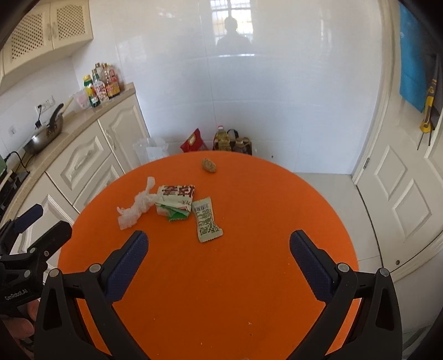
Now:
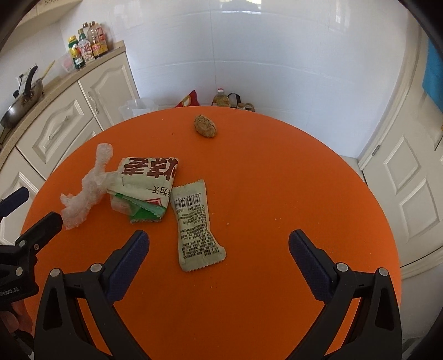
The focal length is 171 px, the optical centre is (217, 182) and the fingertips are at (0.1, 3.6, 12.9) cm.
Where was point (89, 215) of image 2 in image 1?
[138, 219]
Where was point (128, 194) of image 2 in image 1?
[168, 205]
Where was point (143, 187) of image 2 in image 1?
[176, 201]
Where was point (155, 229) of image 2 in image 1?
[184, 223]
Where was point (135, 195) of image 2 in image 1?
[172, 205]
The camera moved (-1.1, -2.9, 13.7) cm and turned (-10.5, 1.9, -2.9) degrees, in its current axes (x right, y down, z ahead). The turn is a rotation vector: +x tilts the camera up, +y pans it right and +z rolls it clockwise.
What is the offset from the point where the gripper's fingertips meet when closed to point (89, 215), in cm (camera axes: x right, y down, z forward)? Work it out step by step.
Same point in image 1: (138, 219)
Lens distortion: too large to triangulate
Estimated depth ≈ 15.4 cm
Right of the camera ≈ -14.8 cm
Down from the camera ≈ 3.8 cm
Offset = (right, down, depth) - fingertips = (-14.8, 3.8, 15.4) - (0.1, 3.6, 12.9) = (-14.9, 0.2, 2.5) cm
Between the fingers? no
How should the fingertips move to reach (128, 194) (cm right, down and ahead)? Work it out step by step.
Same point in image 1: (168, 205)
Lens distortion: too large to triangulate
Estimated depth ≈ 14.6 cm
Right of the camera ≈ -8.4 cm
Down from the camera ≈ 1.2 cm
Offset = (right, down, depth) - fingertips = (-8.4, 1.2, 14.6) - (0.1, 3.6, 12.9) = (-8.5, -2.4, 1.7) cm
Between the fingers? no
